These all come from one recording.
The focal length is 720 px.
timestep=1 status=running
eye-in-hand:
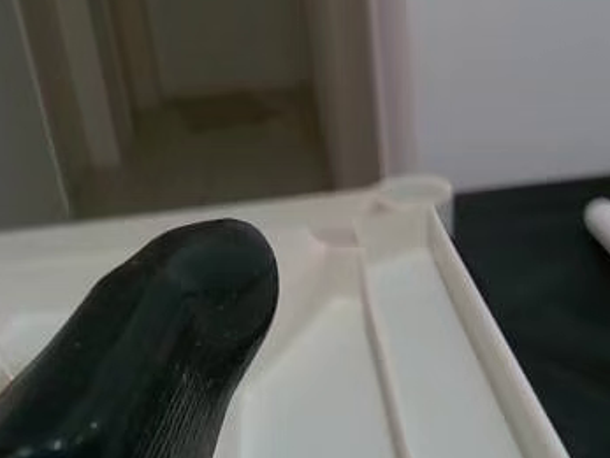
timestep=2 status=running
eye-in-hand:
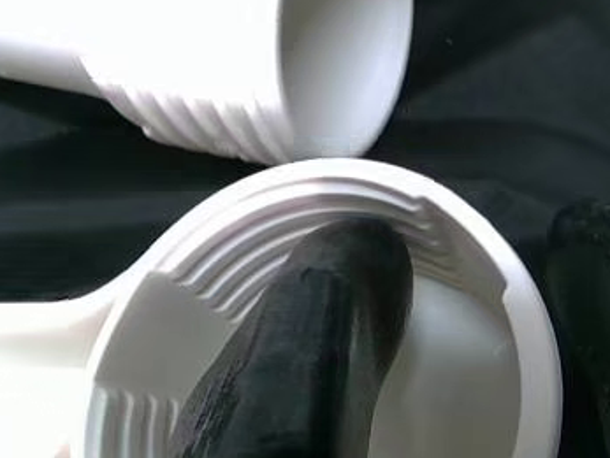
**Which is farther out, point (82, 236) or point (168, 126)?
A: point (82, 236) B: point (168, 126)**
A

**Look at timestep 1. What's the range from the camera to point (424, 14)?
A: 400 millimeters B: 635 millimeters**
B

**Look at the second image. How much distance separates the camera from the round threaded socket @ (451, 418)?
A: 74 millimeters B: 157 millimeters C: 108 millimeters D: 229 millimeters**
C

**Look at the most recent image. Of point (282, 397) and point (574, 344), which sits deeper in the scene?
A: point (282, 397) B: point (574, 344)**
B

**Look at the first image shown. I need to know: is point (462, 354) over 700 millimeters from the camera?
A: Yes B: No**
B

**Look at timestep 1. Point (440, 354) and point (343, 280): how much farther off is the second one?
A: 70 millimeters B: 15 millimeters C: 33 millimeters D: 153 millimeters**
A

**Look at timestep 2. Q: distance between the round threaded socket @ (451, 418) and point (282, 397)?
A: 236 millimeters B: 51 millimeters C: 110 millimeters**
B

